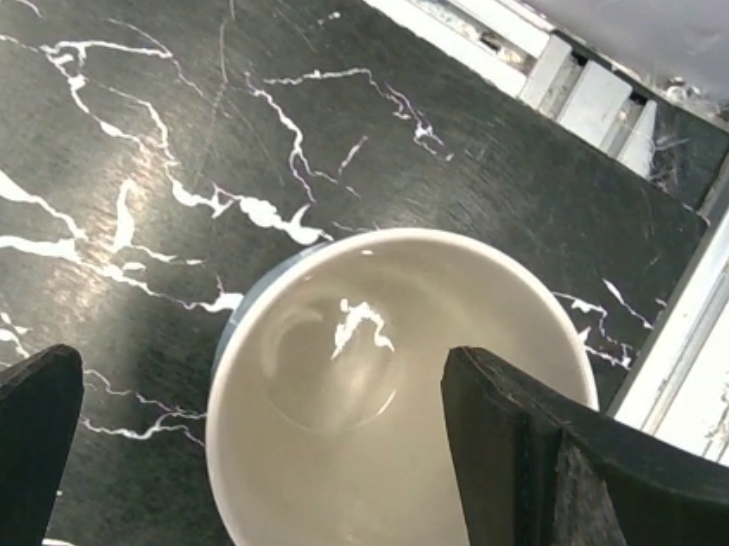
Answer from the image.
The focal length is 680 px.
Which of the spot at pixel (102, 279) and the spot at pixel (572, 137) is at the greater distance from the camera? spot at pixel (572, 137)
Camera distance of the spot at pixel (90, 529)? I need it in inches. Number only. 8.8
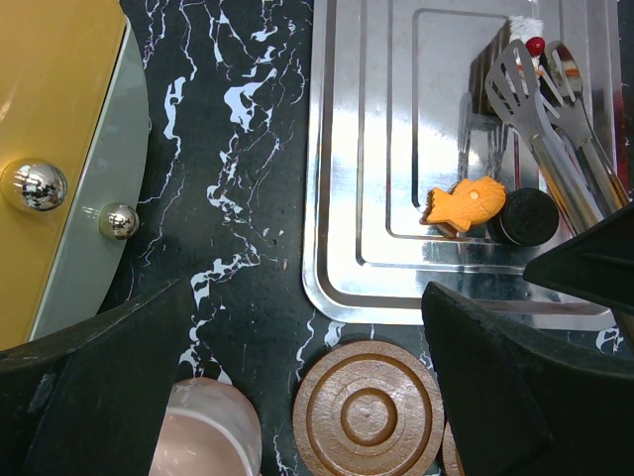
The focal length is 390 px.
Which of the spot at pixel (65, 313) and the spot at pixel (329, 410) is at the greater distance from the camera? spot at pixel (329, 410)
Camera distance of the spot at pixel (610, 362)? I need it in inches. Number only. 2.8
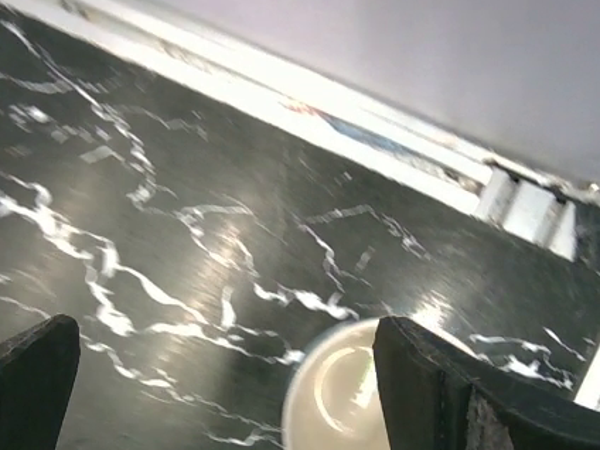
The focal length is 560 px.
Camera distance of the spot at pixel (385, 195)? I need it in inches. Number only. 12.6
